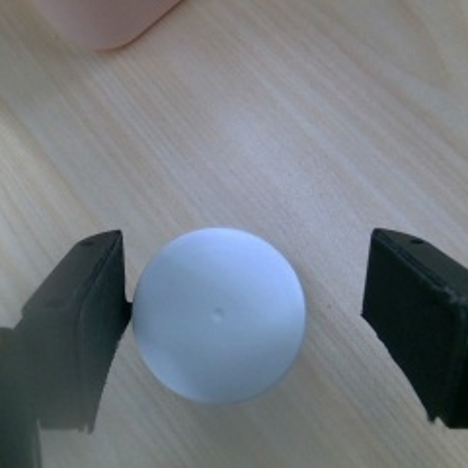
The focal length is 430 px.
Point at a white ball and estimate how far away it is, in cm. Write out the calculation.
Pixel: (219, 297)
Endpoints: (219, 229), (219, 402)
Span in the image = 402 - 229 = 173 px
True span: about 4.2 cm
Distance = focal length * true span / span in the image = 430 * 4.2 / 173 = 10.4 cm
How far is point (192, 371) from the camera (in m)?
0.104
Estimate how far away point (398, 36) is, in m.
0.159
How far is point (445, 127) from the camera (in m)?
0.154
